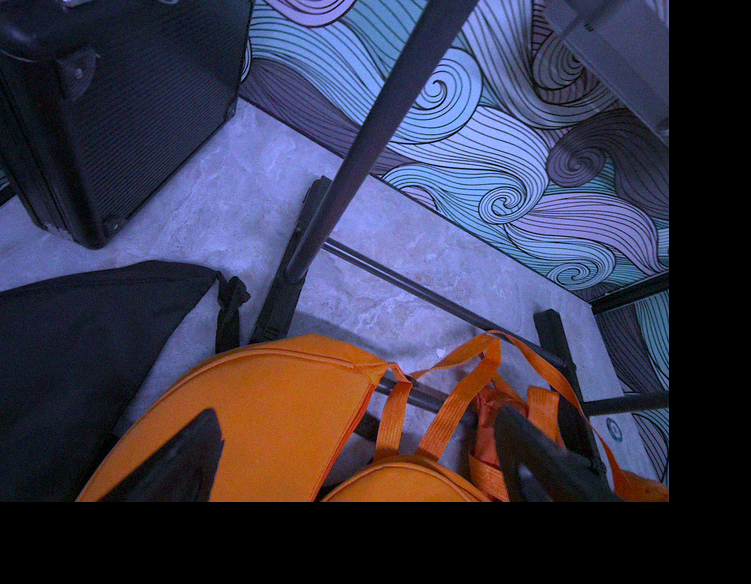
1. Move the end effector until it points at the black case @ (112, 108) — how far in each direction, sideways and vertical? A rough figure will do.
19 cm left and 9 cm up, then it's aligned.
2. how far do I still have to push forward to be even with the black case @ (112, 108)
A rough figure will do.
Looks like 18 cm.
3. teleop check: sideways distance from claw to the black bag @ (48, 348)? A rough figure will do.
Something like 26 cm left.
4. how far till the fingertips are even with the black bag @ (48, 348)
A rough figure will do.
12 cm along the approach axis.
